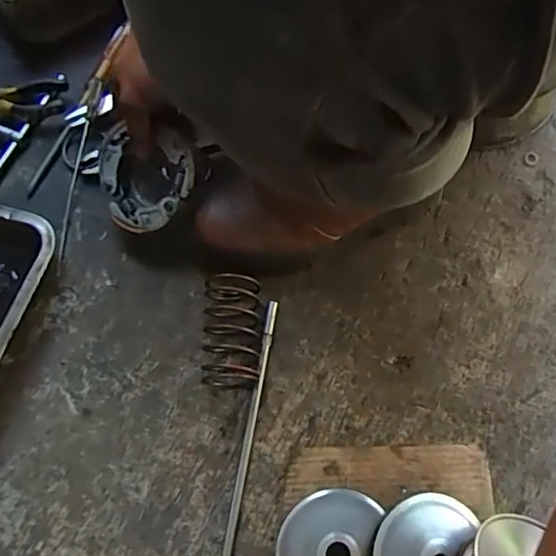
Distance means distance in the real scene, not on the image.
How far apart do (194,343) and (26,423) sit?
0.187 m

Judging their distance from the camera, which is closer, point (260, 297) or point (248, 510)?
point (248, 510)

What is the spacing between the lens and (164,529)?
517mm

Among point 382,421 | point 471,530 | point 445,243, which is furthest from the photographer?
point 445,243

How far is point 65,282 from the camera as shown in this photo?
2.044 ft

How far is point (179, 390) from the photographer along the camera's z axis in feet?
1.854

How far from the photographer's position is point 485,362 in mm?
549

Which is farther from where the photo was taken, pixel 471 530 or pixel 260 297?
pixel 260 297

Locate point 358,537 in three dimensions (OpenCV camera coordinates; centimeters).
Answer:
(7.5, 24.0, 47.4)

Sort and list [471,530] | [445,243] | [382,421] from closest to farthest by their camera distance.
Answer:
[471,530] → [382,421] → [445,243]

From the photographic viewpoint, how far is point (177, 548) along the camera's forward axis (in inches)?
20.04

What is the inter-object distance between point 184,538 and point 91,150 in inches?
17.57

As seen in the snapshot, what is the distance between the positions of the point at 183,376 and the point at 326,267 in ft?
0.641

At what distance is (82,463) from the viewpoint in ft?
1.793

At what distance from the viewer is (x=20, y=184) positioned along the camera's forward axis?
66.9 cm

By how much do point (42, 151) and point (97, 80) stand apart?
0.108 m

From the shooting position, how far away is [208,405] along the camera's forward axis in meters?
0.555

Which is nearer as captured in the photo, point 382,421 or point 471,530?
point 471,530

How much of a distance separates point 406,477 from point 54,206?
19.48 inches

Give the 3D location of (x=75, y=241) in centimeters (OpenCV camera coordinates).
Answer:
(-23.0, -4.0, 63.9)

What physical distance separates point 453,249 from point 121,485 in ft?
1.421

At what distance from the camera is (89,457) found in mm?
548

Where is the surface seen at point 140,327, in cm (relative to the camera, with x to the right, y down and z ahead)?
(-14.7, 5.6, 59.3)
